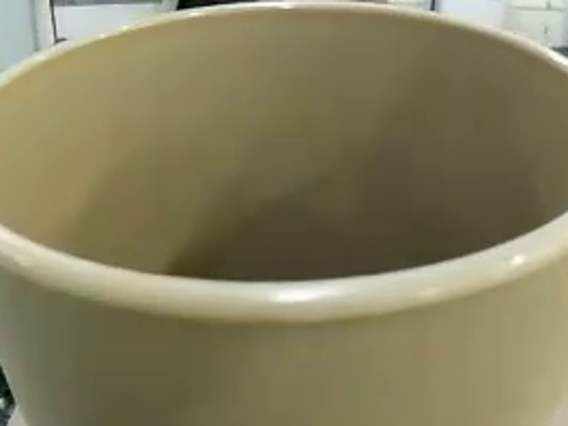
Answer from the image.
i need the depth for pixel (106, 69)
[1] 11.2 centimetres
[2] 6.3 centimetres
[1]
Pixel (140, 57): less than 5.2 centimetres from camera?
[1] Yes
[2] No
[2]
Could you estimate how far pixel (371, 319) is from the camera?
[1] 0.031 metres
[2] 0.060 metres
[2]
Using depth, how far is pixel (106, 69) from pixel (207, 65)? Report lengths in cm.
1.7 centimetres
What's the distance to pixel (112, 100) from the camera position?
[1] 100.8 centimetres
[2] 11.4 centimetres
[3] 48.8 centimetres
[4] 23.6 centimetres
[2]
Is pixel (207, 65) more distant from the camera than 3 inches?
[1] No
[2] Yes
[2]
